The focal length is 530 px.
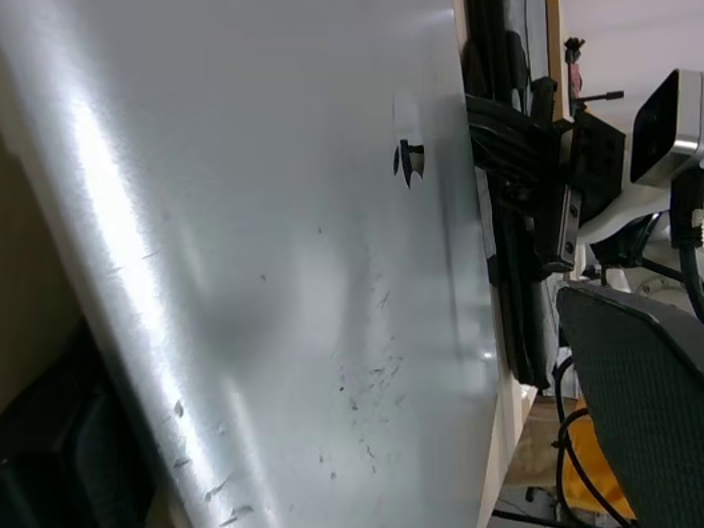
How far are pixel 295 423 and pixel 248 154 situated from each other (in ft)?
0.15

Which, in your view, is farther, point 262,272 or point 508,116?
point 508,116

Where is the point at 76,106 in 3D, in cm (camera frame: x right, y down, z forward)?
(-3.1, -1.8, 5.7)

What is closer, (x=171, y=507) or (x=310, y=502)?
(x=171, y=507)

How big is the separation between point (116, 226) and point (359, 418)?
0.07 m

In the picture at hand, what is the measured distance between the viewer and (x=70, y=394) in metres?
0.06

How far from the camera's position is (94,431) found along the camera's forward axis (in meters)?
0.06

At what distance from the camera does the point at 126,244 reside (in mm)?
62

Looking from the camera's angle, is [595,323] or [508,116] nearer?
[595,323]

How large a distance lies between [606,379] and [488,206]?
239 millimetres

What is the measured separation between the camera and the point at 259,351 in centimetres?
8.1

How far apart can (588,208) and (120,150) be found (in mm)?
257

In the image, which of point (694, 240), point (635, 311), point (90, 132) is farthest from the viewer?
point (694, 240)

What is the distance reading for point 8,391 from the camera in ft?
0.23

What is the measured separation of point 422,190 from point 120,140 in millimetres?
116

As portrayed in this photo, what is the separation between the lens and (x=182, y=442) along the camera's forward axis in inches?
2.74

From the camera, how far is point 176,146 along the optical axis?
6.8cm

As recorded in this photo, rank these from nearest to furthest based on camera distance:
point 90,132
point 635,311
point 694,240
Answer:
point 90,132 < point 635,311 < point 694,240

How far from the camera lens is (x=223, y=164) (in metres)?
0.07

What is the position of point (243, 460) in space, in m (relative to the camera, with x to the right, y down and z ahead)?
(-0.016, 0.029, 0.078)

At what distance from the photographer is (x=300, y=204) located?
0.09m

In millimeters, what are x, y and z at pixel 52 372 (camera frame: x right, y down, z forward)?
(-38, 14, 65)
